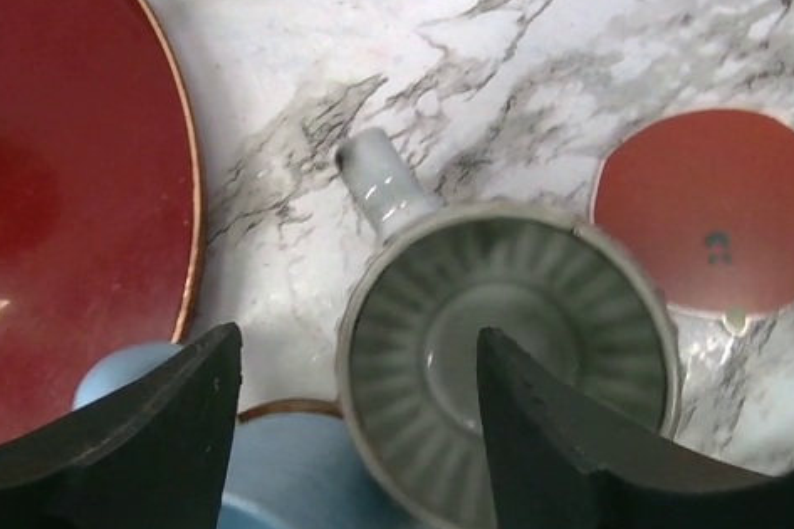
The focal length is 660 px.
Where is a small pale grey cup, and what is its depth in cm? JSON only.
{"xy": [526, 271], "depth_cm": 23.4}
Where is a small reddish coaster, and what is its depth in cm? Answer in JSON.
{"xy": [715, 199], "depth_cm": 24.2}
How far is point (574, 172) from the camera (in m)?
0.25
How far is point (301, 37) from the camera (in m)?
0.27
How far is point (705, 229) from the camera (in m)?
0.24
